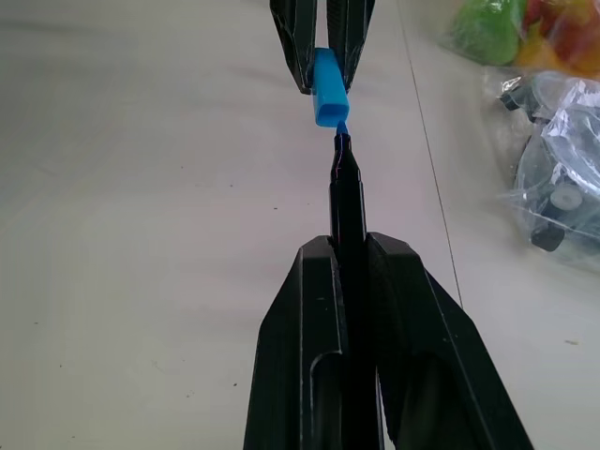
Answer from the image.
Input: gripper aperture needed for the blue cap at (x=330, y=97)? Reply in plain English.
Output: From the image, the width of the blue cap at (x=330, y=97) is estimated at 10 mm.
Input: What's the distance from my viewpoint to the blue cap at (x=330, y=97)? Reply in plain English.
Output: The scene depth at the blue cap at (x=330, y=97) is 117 mm.
